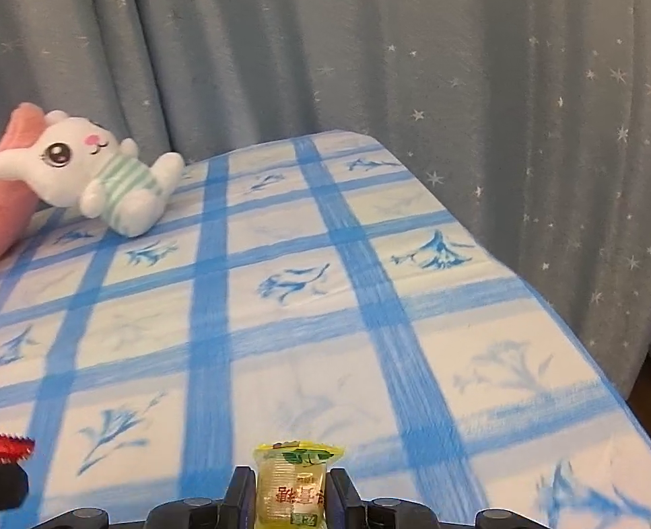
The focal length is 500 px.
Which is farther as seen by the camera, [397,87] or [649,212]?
[649,212]

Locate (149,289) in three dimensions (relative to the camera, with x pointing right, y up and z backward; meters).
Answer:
(-0.145, -0.018, -0.400)

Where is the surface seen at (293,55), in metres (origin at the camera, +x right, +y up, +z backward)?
(-0.043, 0.324, -0.727)

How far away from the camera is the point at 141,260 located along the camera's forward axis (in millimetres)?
453

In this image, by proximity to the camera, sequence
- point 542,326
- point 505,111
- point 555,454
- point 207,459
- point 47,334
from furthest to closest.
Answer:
1. point 505,111
2. point 47,334
3. point 542,326
4. point 207,459
5. point 555,454

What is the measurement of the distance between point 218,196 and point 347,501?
1.612 feet

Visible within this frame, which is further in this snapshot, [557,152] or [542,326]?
[557,152]

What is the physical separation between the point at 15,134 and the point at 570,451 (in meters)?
0.561

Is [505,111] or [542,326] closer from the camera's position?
[542,326]

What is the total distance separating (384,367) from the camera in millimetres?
289

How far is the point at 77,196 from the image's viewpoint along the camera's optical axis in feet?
1.497

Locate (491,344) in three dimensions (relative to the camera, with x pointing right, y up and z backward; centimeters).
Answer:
(10.1, -4.5, -29.2)

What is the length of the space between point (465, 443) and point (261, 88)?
616mm

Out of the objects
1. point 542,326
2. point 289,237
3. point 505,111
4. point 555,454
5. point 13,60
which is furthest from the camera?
point 505,111

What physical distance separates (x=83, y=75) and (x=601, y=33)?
33.70 inches

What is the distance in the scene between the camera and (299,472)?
0.444 ft

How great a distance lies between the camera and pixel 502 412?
0.808 feet

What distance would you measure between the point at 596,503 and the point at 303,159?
516 millimetres

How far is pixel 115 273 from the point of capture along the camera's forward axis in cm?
43.8

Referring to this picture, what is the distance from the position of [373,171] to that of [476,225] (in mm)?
382

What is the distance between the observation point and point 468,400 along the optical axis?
0.846 feet

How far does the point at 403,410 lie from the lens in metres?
0.258

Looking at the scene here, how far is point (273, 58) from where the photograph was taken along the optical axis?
0.717m
